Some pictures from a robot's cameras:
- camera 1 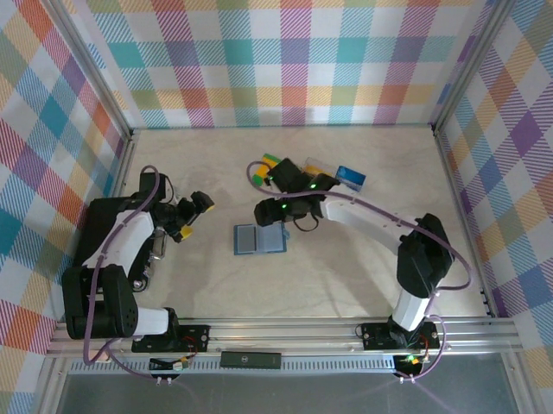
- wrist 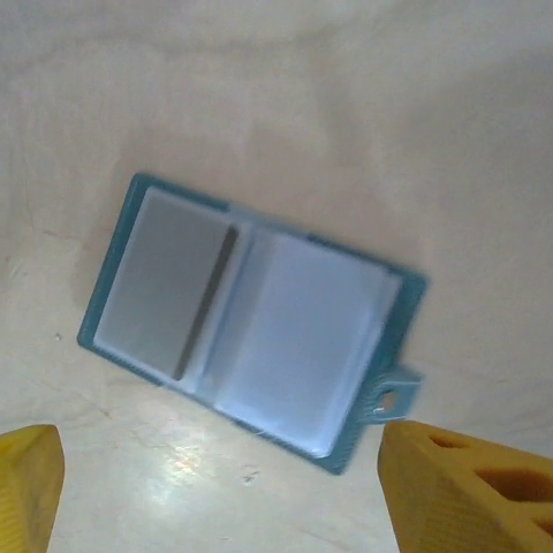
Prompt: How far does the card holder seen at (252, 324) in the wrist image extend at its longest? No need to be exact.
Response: It measures roughly 174 mm.

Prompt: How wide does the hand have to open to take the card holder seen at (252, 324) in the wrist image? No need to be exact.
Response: 99 mm wide.

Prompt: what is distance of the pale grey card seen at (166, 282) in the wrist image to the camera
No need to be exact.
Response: Roughly 241 mm from the viewpoint.

